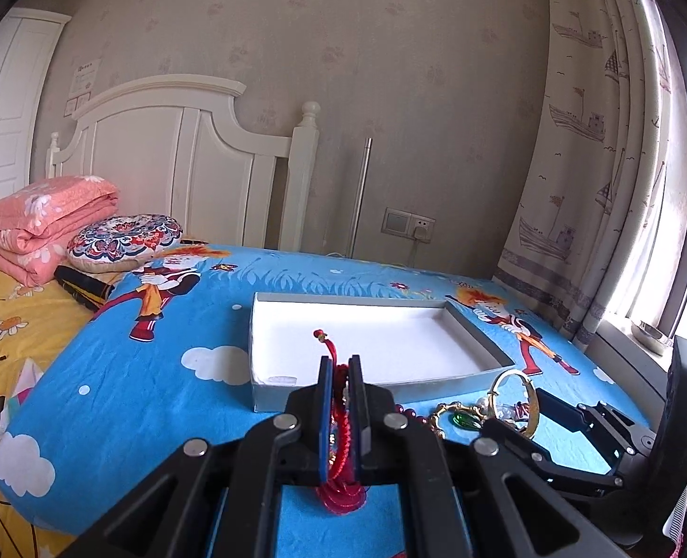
the surface at x=226, y=321 further from lens than the surface at x=347, y=147 No.
Find the distance between the surface at x=390, y=502 and the camera. Report lengths in centimeters. Around 15.8cm.
Is the surface at x=249, y=286 nearer to the point the photo was taken from than the surface at x=303, y=234? Yes.
What's the distance to the surface at x=166, y=276 from the camera position, in centimeters? Around 40.4cm.
Let me know the depth of the surface at x=546, y=292. Report lengths in centimeters. Around 65.2cm.
If you measured straight from the surface at x=546, y=292 to the surface at x=303, y=234 with a ruler, what would you get, in centimeters? Around 79.4cm.
What's the distance between the surface at x=166, y=276 and the surface at x=347, y=147, in centimeters? Around 72.2cm.
If you stretched a string from the surface at x=226, y=321 straight to the surface at x=249, y=286, how long would it be, in centimeters? Around 11.0cm.
